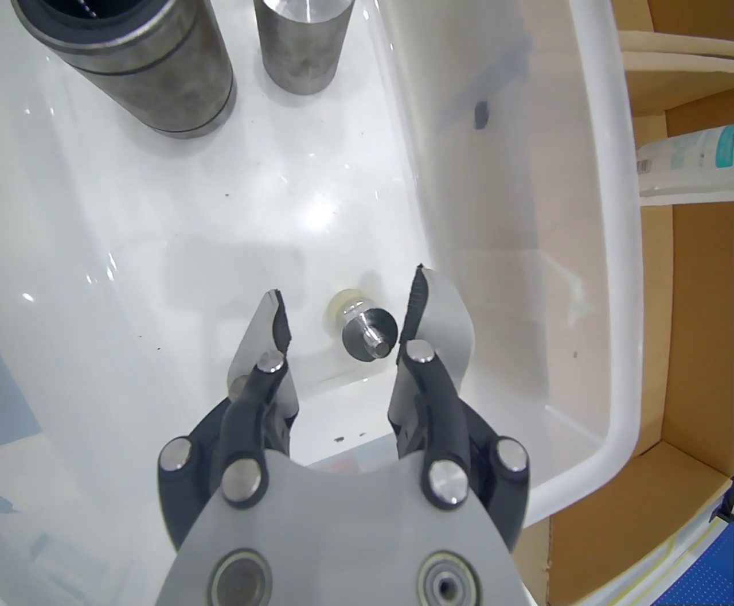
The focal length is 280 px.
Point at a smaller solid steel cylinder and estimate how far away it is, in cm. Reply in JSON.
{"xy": [304, 39], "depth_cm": 9.9}
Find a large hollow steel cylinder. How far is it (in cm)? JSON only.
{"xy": [143, 63], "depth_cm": 7.8}
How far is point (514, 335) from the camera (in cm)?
12.1
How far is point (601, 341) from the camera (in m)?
0.082
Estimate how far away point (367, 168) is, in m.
0.151
